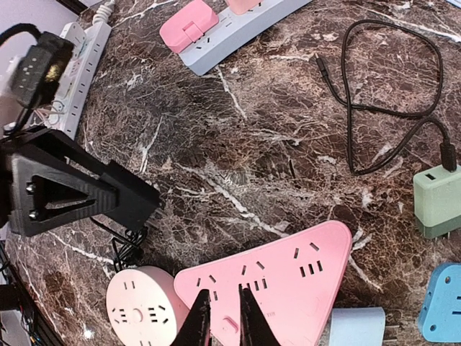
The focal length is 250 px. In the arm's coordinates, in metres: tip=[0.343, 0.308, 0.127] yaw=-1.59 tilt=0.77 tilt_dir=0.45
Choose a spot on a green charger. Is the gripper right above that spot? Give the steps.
Green charger: pixel (438, 200)
Going straight down, the gripper lands at: (270, 269)
Error right in the image ≈ 0.122 m
Error up in the image ≈ 0.039 m
Image right, in the arm's axes = (cos(yaw), sin(yaw)) = (cos(-1.59), sin(-1.59)) = (-0.019, -1.000)
Image up, in the arm's axes = (-sin(yaw), cos(yaw)) = (1.000, -0.019)
Move = error right × image right + error up × image up = 0.122 × (-0.019, -1.000) + 0.039 × (1.000, -0.019) = (0.037, -0.123) m
New position = tip + move = (0.343, 0.308) + (0.037, -0.123) = (0.380, 0.185) m
Distance to move = √(0.037² + (-0.123)²) = 0.128 m
Lined up (within 0.02 m)? 0.128 ≥ 0.02, so no
